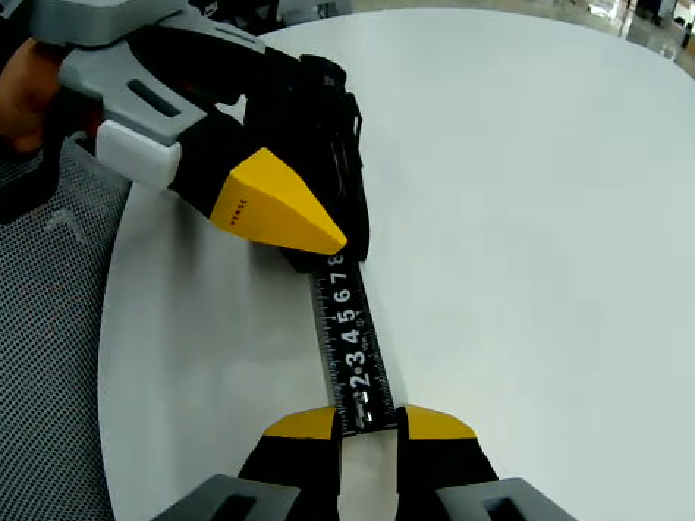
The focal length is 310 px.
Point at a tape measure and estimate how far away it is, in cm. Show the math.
Pixel: (348, 342)
Endpoints: (322, 352), (376, 338)
Span in the image = sqrt((376 - 322)^2 + (352 - 338)^2) = 56 px
Real span: about 2.3 cm
Distance = focal length * real span / span in the image = 310 * 2.3 / 56 = 12.7 cm
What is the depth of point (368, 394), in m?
0.112
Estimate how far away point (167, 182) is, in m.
0.095
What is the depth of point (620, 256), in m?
0.155
